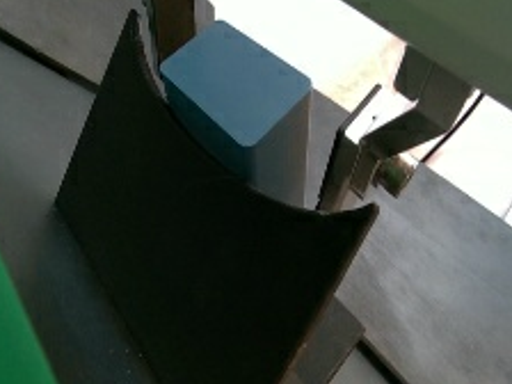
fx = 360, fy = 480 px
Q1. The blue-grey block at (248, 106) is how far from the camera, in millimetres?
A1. That's 116 millimetres.

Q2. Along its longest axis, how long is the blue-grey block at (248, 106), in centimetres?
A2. It comes to about 5.6 centimetres.

